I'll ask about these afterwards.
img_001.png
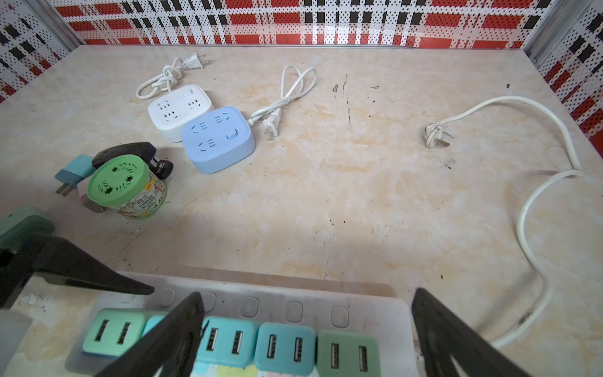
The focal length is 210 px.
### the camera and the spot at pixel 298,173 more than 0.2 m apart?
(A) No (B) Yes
B

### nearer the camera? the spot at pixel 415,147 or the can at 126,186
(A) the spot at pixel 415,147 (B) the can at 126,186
B

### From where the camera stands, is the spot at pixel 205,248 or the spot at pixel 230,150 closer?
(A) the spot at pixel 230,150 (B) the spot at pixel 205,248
B

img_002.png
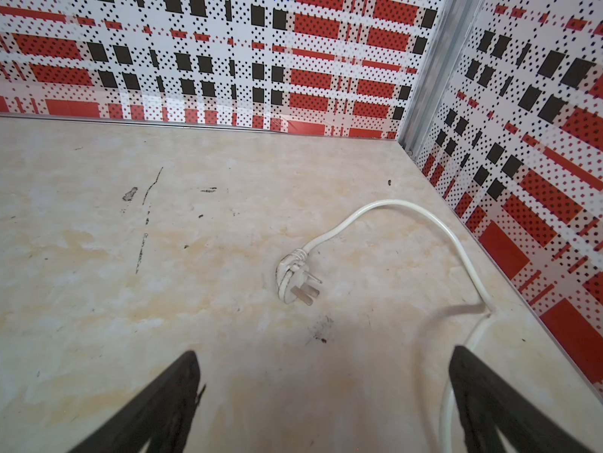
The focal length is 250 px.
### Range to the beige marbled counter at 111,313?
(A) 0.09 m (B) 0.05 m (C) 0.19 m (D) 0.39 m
C

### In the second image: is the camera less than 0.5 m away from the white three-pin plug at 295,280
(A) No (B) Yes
B

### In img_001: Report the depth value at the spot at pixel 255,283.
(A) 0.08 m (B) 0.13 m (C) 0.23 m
C

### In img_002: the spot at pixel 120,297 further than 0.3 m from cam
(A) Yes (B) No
B

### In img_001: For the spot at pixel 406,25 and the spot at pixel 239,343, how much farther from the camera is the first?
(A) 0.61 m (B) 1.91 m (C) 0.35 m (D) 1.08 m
C

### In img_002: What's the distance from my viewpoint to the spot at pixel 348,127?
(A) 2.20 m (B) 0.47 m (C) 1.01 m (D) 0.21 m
B

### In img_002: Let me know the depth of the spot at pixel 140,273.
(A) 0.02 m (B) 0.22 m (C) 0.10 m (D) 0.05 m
B

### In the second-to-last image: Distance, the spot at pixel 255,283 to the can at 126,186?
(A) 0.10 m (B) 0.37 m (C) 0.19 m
C

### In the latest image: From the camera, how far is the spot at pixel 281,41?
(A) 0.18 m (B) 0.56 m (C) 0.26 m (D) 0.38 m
D

